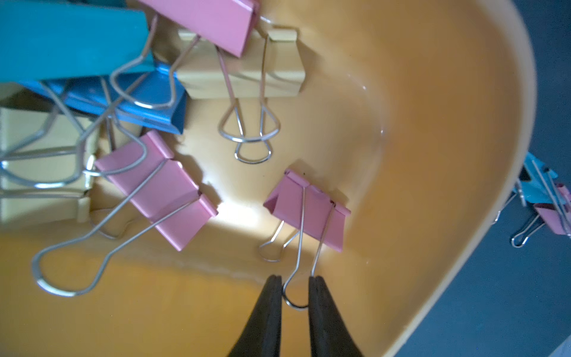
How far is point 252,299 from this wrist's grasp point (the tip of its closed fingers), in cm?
4.6

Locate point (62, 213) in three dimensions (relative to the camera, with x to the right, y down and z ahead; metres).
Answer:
(-0.111, 0.017, 0.098)

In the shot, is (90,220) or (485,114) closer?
(485,114)

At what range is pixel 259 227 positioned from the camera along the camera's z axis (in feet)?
0.438

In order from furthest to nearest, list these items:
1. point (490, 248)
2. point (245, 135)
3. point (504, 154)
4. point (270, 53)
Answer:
1. point (490, 248)
2. point (245, 135)
3. point (270, 53)
4. point (504, 154)

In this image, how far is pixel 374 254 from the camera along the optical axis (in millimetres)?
113

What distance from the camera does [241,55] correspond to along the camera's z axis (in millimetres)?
91

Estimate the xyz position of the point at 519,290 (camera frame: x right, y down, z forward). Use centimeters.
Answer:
(26.4, 12.4, 22.9)

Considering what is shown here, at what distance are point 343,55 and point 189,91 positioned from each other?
3.10 inches

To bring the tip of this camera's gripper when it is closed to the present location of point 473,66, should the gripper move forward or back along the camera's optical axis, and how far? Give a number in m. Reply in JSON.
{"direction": "back", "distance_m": 0.027}

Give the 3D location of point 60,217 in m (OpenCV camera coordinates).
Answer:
(-0.113, 0.019, 0.098)

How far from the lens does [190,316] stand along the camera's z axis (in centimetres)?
10.4

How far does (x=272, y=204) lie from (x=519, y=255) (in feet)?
0.888

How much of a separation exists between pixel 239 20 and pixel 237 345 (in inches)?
4.10

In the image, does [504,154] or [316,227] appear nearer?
[504,154]

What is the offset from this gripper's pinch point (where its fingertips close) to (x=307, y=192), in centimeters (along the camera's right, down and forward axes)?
(1.0, -4.1, 2.7)

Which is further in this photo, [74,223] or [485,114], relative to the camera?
[74,223]

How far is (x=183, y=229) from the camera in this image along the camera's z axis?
0.355ft

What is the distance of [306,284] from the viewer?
5.59 inches

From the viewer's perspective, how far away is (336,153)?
0.421ft

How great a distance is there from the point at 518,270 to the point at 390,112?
0.813 feet

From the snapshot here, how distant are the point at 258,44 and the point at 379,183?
4.01 inches

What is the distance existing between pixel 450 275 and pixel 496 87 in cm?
6.9

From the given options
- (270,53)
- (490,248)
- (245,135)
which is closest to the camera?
(270,53)

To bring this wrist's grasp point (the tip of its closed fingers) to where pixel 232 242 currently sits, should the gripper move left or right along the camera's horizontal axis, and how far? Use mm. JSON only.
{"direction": "left", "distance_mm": 39}

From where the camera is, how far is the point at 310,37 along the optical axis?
3.94 inches

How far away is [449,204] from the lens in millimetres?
90
